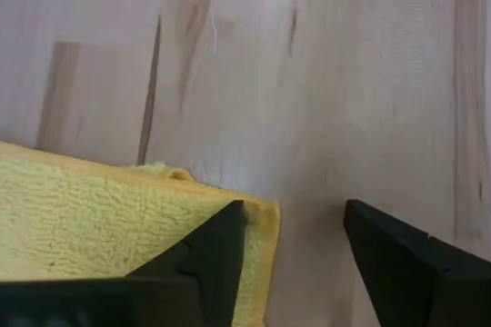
With respect to the fingers, the bright yellow microfiber cloth at (85, 217) is located on the left.
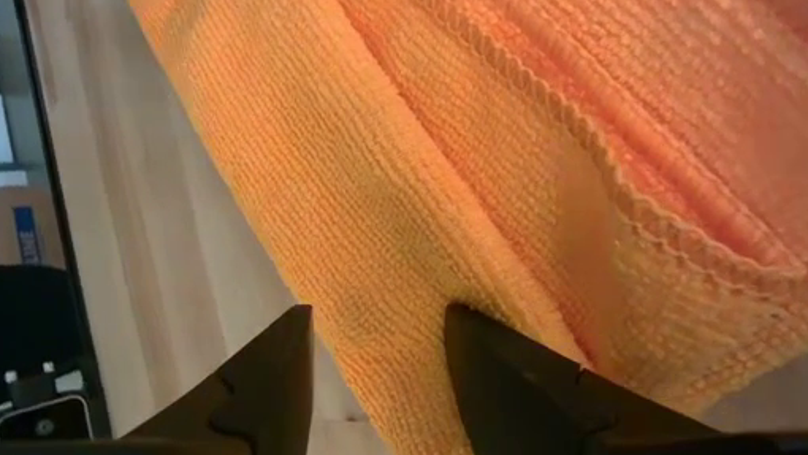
With respect to the fingers, the bright yellow microfiber towel at (529, 137) is located on the right.
